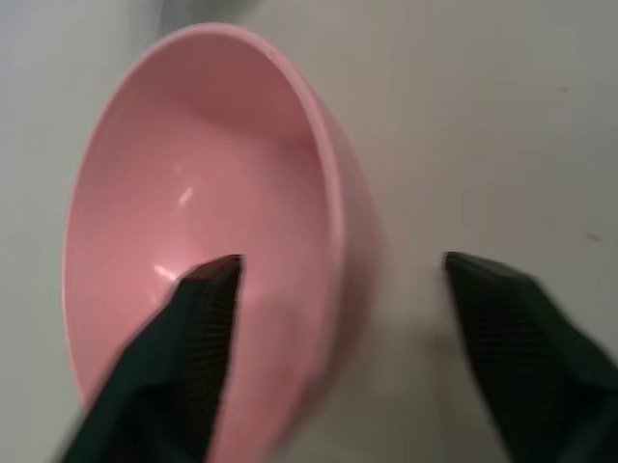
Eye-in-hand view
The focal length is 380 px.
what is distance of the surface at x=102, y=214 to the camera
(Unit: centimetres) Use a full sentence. Measured from the camera, the surface at x=102, y=214 is 17.4 cm away.
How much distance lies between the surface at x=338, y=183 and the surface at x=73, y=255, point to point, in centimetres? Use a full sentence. The straight-line distance between the surface at x=338, y=183 and the surface at x=73, y=255 is 14.3 cm.
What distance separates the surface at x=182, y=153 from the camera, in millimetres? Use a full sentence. The surface at x=182, y=153 appears at a camera distance of 170 mm.
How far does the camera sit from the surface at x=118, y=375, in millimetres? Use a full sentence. The distance from the camera to the surface at x=118, y=375 is 63 mm.
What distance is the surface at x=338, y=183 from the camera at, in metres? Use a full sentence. The surface at x=338, y=183 lies at roughly 0.080 m from the camera.
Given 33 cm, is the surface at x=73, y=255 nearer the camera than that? Yes.
